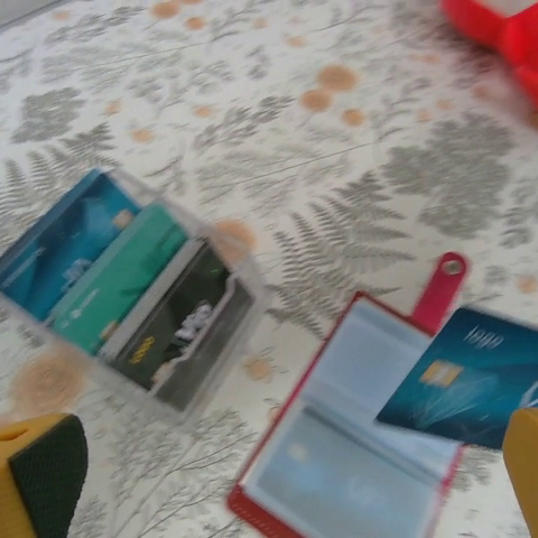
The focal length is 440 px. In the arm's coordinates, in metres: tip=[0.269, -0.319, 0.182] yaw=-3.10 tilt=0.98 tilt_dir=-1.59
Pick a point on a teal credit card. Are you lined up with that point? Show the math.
Teal credit card: pixel (489, 367)
Spot straight below the gripper: (272, 491)
Offset right in the image ~ 0.066 m
Offset up in the image ~ 0.026 m
Image right, in the arm's axes = (cos(yaw), sin(yaw)) = (cos(-3.10), sin(-3.10)) = (-0.999, -0.042)
Image up, in the arm's axes = (-sin(yaw), cos(yaw)) = (0.042, -0.999)
Move = offset right * image right + offset up * image up = 0.066 * (-0.999, -0.042) + 0.026 * (0.042, -0.999) = (-0.065, -0.029) m
Target = tip + move = (0.269, -0.319) + (-0.065, -0.029) = (0.204, -0.348) m
Length of the move = sqrt((-0.065)**2 + (-0.029)**2) = 0.071 m
Lined up (within 0.02 m)? 0.071 >= 0.02, so no
